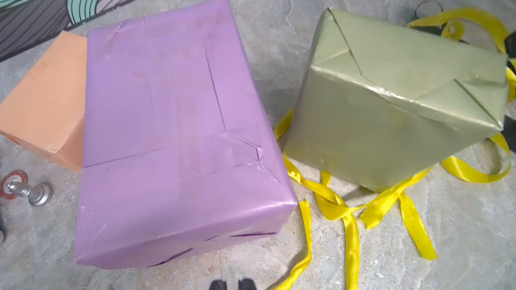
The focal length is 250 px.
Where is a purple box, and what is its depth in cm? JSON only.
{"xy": [176, 133], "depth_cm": 22.0}
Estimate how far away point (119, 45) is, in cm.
27.0
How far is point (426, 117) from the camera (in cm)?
17.6
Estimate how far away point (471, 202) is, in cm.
30.2
